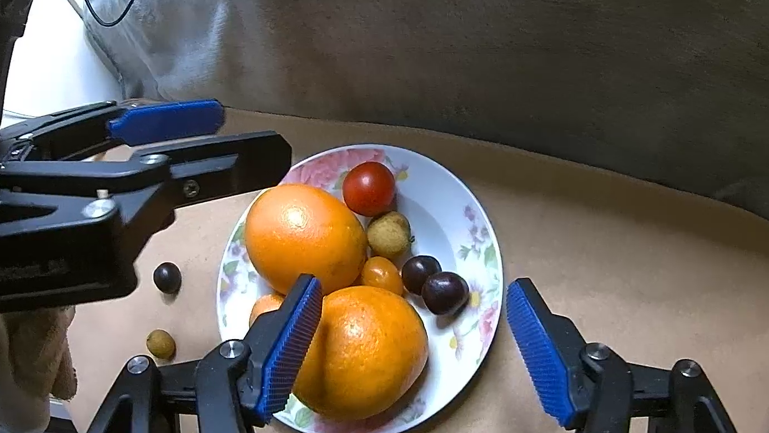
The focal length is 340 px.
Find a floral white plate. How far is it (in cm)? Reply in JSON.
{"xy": [451, 225], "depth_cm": 19.5}
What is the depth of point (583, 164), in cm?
19.9
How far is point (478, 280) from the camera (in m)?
0.173
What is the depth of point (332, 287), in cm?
17.2
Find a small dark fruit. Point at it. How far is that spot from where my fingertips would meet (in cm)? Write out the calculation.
Where the fingertips would meet: at (415, 289), depth ≈ 12.9 cm
Small dark fruit: at (444, 290), depth ≈ 16.5 cm
Ahead = object depth - fingertip depth = 16.5 - 12.9 = 3.6 cm
Right of the fingertips ≈ 1.5 cm
Down from the fingertips ≈ 1.1 cm
Straight-line distance = √(ahead² + right² + down²) = √(3.6² + 1.5² + 1.1²) = 4.1 cm
